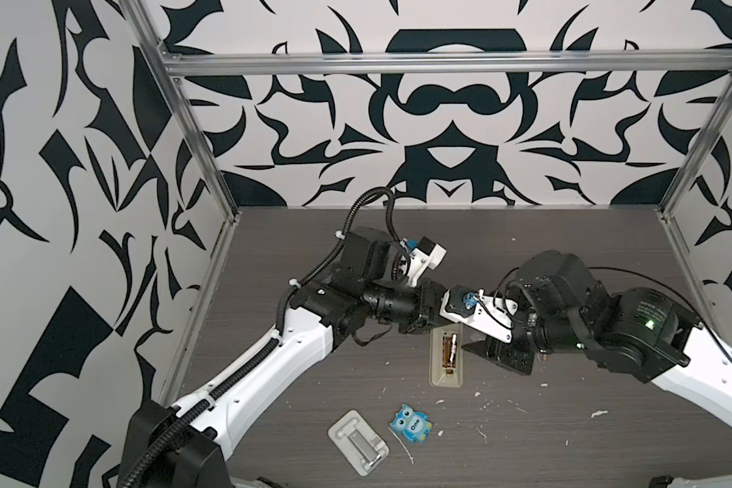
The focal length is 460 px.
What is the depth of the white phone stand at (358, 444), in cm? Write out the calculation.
Opposite edges: (336, 421), (381, 466)
Physical size ≈ 11.5 cm
Size in pixels = √((381 - 336)² + (466 - 421)²) = 64 px
Depth = focal length · physical size / size in pixels = 460 · 11.5 / 64 = 82.7 cm
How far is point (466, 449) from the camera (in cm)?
84.0
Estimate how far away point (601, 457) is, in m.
0.838
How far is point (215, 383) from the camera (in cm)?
46.3
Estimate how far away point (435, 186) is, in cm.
122.9
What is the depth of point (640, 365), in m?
0.435
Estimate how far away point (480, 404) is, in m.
0.899
